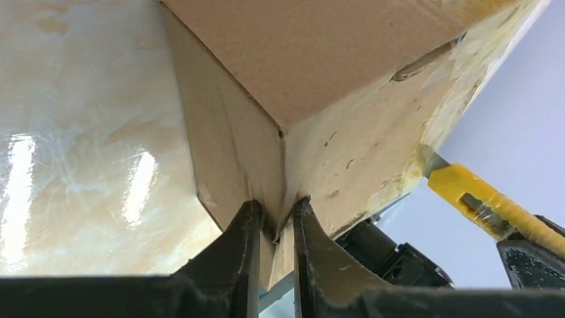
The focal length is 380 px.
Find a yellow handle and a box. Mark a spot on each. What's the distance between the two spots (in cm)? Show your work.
Yellow handle: at (453, 181), depth ~ 18.5 cm
Box: at (333, 54), depth ~ 9.7 cm
Offset across the image ~ 8.1 cm
Depth offset = 18.5 - 9.7 = 8.8 cm
Total distance = sqrt(offset across the image**2 + depth offset**2) = sqrt(8.1**2 + 8.8**2) = 12.0 cm
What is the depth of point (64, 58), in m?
0.099
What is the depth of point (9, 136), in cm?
10.2
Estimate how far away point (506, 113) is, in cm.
69.4
